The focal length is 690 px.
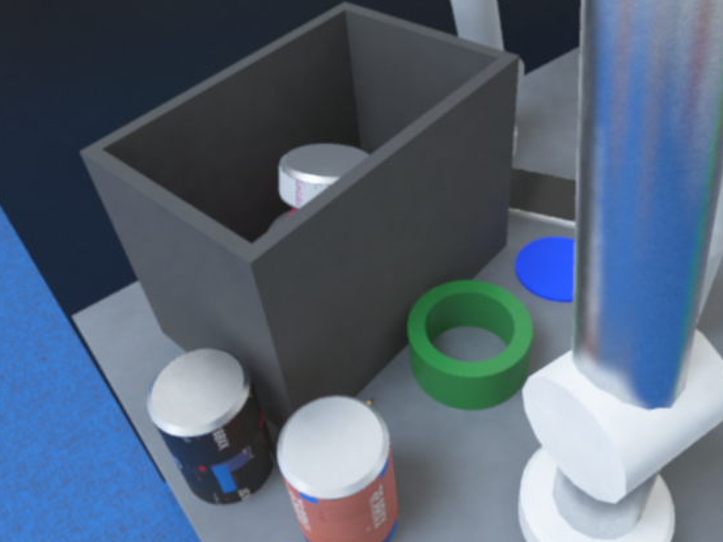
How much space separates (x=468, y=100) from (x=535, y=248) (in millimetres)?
229

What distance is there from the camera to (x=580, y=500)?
449 mm

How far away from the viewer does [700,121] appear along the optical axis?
0.847ft

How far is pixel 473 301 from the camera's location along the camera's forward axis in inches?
24.60

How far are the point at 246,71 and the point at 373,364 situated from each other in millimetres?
281

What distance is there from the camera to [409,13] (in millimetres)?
1181

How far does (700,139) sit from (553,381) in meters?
0.163

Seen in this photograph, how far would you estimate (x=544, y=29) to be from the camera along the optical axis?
1.431m

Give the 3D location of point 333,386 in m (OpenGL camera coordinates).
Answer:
(-0.023, -0.094, -0.571)

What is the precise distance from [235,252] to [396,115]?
326mm

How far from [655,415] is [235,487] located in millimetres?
313

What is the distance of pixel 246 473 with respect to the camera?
0.529 metres

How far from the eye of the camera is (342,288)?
0.515 m

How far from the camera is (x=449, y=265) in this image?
63.7 centimetres

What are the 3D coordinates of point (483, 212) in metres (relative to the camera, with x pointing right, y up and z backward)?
(0.115, 0.055, -0.644)

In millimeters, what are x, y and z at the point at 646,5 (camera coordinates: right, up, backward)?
(99, 92, -233)

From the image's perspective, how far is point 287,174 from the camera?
57.3 cm
